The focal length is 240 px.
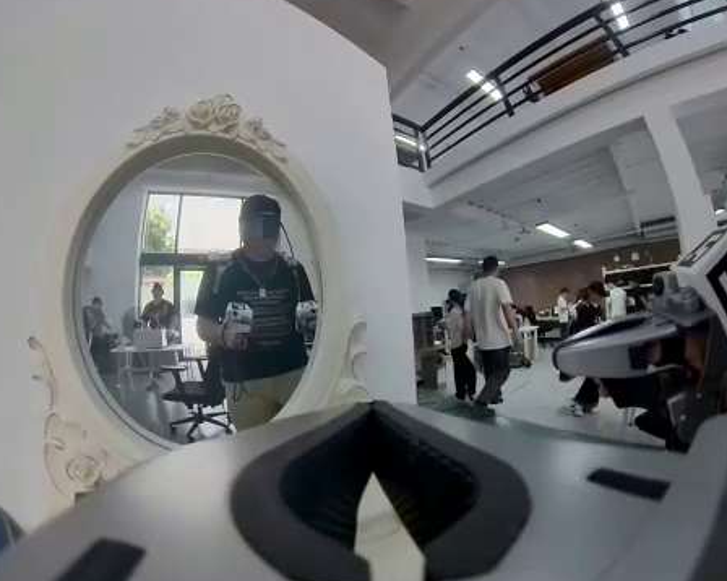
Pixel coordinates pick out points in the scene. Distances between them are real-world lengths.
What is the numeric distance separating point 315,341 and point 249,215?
0.915 ft

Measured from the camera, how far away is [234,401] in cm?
40.0

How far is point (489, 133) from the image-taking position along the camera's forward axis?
2.227 meters

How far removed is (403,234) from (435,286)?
168.53 inches

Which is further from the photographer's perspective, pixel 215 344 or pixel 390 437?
pixel 215 344

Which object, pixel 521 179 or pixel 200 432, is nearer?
pixel 200 432

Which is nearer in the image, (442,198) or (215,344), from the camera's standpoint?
(215,344)

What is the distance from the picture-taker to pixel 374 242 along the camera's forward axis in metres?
0.575

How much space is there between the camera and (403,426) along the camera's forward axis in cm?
8.3

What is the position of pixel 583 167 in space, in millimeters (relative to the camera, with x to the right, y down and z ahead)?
(2749, -1534, 2233)

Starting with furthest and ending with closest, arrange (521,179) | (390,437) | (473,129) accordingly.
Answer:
(473,129), (521,179), (390,437)

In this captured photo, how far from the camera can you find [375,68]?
26.07 inches

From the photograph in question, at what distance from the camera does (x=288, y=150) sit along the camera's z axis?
439 mm

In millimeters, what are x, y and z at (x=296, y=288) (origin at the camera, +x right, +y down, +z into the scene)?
(-131, -5, 468)

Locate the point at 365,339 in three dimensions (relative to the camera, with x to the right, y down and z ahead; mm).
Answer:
(5, 110, 535)

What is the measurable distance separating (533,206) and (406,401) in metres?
4.338

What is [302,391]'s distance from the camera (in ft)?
1.431

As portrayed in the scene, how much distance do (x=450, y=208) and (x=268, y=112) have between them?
3119 mm

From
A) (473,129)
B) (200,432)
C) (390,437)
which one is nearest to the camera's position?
(390,437)

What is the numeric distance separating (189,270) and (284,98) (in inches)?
16.99

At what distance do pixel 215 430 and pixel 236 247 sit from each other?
0.345m

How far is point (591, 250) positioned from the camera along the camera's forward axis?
4.658 meters

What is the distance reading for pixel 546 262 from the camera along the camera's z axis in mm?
5374
